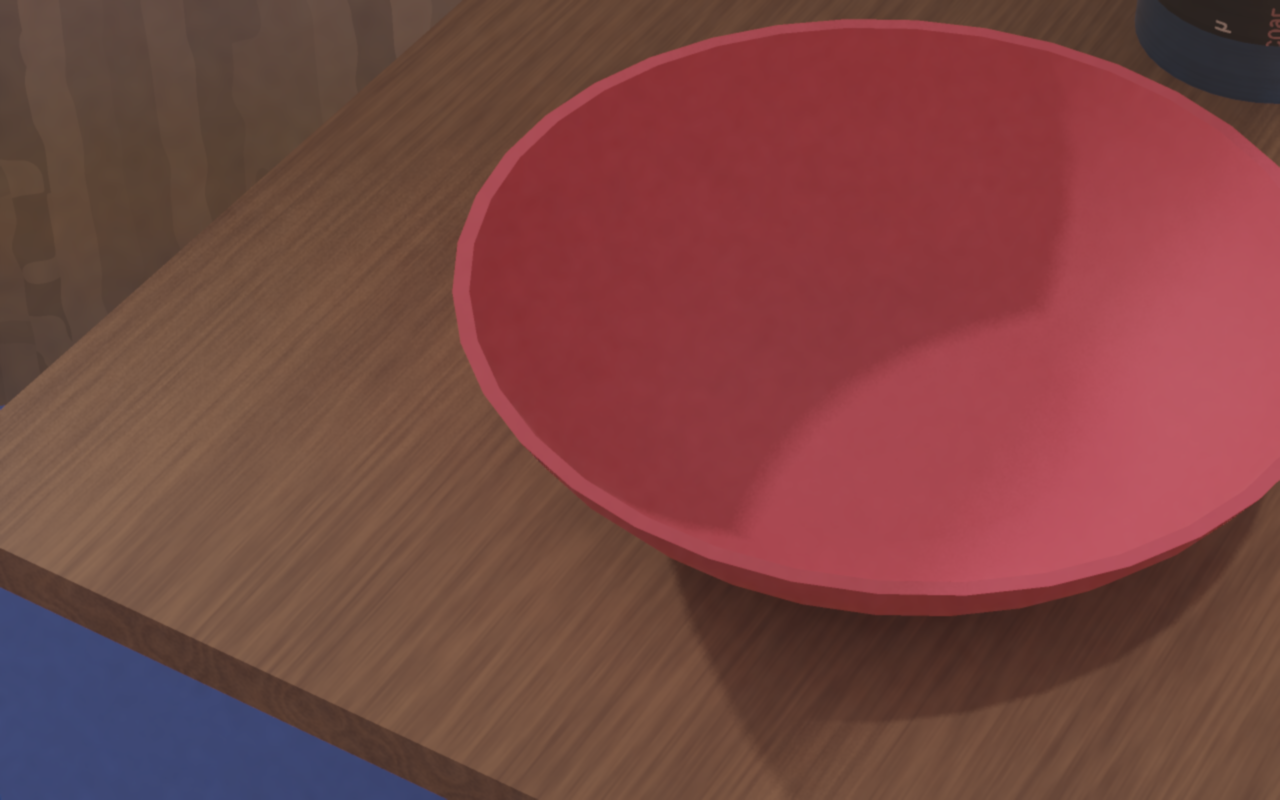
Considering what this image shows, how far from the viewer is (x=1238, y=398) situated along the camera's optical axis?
1.714 feet

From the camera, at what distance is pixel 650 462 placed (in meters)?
0.527

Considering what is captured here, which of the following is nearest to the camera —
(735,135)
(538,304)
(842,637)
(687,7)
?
(842,637)

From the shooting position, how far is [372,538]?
521 mm

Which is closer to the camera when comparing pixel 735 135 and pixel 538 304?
pixel 538 304

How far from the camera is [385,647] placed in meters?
0.501

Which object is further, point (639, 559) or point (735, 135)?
point (735, 135)

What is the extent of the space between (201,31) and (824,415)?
58.6 centimetres

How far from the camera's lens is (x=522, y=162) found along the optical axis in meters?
0.544

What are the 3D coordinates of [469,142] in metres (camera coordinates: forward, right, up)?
(0.610, -0.036, 0.055)

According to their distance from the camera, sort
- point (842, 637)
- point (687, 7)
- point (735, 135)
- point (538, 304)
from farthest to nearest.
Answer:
point (687, 7)
point (735, 135)
point (538, 304)
point (842, 637)

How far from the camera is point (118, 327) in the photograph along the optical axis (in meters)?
0.565

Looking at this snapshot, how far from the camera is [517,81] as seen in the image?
62.6cm

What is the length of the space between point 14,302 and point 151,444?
622 mm

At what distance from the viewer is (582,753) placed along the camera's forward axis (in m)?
0.484

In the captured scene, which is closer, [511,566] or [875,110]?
[511,566]

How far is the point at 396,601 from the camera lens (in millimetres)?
510

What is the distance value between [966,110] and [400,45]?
54.7 centimetres

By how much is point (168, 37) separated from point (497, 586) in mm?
604

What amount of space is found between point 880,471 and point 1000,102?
3.55 inches

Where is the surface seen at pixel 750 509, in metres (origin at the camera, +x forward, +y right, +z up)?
(0.521, 0.020, -0.020)

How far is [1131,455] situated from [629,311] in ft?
0.326

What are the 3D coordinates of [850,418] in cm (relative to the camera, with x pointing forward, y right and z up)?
(54.0, 4.0, -0.3)
